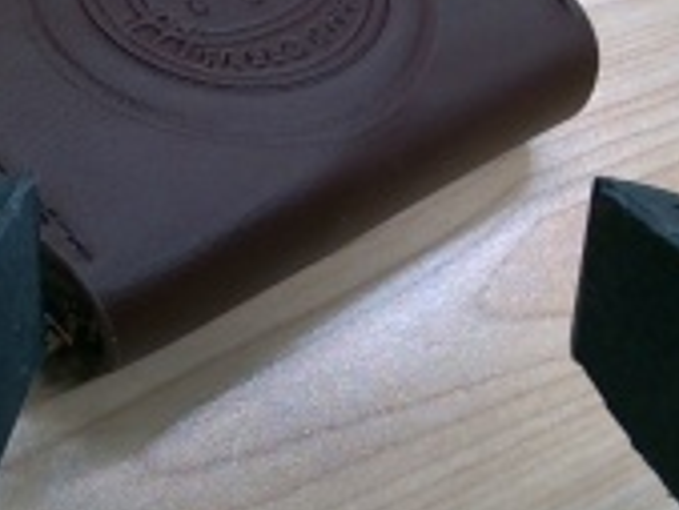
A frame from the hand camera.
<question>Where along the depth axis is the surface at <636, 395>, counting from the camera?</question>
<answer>The depth is 9.4 cm.</answer>
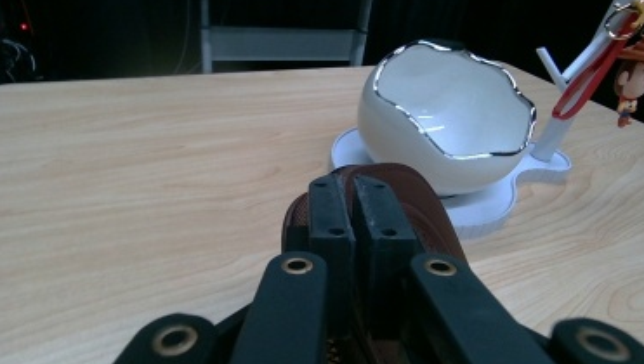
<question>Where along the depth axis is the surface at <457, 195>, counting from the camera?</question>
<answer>The depth is 30.3 cm.</answer>
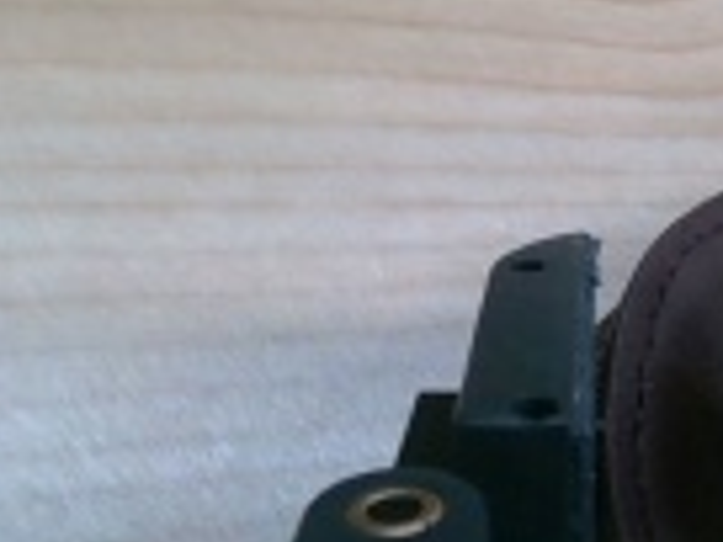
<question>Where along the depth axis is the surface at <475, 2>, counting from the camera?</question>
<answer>The depth is 16.0 cm.</answer>
